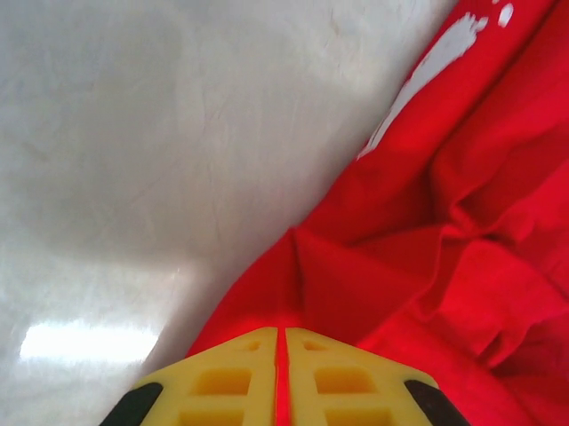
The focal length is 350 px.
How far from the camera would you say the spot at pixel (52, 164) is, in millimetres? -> 81 mm.
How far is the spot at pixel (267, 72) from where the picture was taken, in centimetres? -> 9.3 cm.
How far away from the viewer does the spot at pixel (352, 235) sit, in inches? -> 4.2 in.
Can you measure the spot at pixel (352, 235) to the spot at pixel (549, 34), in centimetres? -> 8.8 cm.
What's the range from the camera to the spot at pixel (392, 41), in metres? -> 0.105 m.
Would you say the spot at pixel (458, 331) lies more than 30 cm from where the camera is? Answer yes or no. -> No.
